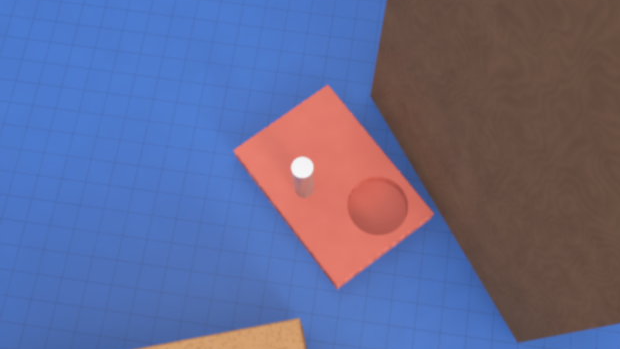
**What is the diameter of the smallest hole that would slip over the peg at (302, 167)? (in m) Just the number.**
0.01

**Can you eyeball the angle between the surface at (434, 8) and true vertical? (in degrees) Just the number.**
0

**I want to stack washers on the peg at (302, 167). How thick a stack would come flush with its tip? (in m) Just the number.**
0.04

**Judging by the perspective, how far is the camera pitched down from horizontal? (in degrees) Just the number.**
72

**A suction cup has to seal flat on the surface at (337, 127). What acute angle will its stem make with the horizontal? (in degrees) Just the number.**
90

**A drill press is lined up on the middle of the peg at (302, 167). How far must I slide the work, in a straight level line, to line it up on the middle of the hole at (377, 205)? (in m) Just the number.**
0.04

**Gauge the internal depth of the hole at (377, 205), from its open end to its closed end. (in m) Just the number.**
0.01

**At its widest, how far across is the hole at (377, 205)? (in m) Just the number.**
0.03

